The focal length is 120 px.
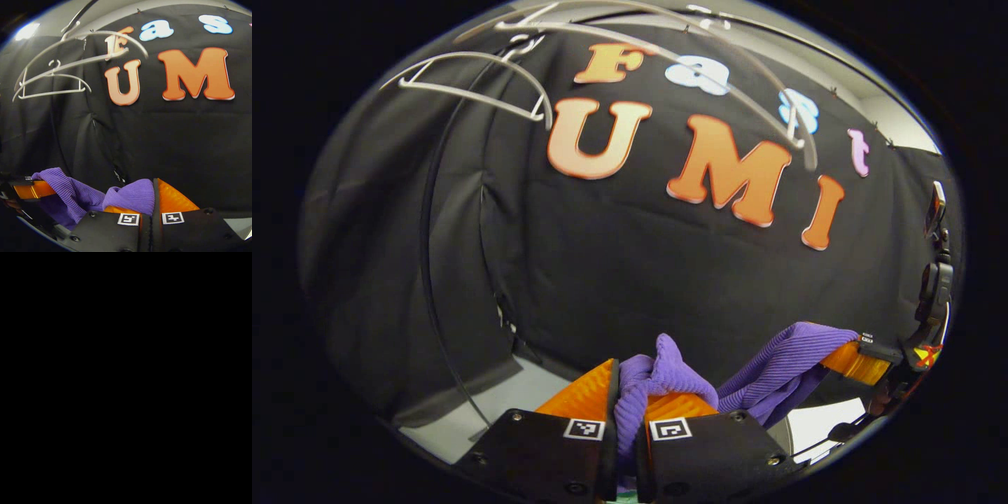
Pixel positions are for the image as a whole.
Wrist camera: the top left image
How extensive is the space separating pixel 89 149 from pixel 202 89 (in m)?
1.008

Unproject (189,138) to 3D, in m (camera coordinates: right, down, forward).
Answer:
(0.345, 0.080, 0.582)

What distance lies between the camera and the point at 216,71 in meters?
0.400

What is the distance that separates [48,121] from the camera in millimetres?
861

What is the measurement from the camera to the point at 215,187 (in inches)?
19.85

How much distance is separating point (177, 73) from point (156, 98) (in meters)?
0.202

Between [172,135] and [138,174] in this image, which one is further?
[138,174]

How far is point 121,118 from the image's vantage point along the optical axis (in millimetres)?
909

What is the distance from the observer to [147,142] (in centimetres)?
78.2

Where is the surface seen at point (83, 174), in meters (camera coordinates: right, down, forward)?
(-0.406, 0.495, 0.975)

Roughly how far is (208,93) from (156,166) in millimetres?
630

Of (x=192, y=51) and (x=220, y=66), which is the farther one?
(x=192, y=51)

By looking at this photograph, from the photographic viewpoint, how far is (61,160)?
953 millimetres

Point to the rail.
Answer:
[87,8]

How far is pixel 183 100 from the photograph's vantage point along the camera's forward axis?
1.850 ft

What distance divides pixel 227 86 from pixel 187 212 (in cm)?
60.6

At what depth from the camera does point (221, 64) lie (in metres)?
0.366

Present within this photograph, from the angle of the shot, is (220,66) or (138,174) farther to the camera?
(138,174)
